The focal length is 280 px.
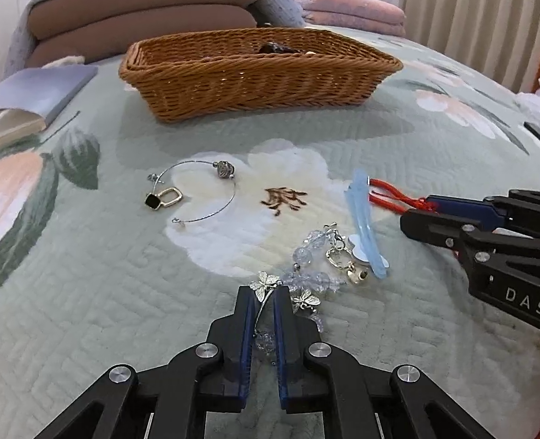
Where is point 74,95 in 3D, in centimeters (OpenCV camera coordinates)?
(-29.3, -18.7, 32.0)

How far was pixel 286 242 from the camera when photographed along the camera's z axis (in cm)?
14.8

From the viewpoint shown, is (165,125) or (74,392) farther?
(165,125)

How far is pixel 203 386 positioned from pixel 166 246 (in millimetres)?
89

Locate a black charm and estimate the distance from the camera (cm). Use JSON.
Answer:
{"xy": [153, 201], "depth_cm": 15.9}

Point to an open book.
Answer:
(20, 101)

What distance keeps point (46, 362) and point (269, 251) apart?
0.127m

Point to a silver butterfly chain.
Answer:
[268,287]

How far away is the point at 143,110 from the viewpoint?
0.265 meters

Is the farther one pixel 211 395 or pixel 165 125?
pixel 165 125

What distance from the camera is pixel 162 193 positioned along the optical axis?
16.8 centimetres

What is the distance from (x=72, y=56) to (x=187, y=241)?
23.30 inches

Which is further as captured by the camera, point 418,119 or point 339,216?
point 418,119

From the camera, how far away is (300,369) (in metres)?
0.075

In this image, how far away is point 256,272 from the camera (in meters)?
0.134

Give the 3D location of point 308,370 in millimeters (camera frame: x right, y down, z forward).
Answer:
(12, 45, 75)

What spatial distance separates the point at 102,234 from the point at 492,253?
0.199 meters

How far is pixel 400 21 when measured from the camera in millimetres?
1176

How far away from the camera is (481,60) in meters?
1.225

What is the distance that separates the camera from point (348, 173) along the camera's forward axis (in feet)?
0.646

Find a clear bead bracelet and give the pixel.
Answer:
(311, 264)

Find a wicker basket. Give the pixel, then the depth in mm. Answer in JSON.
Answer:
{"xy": [254, 85], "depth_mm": 231}
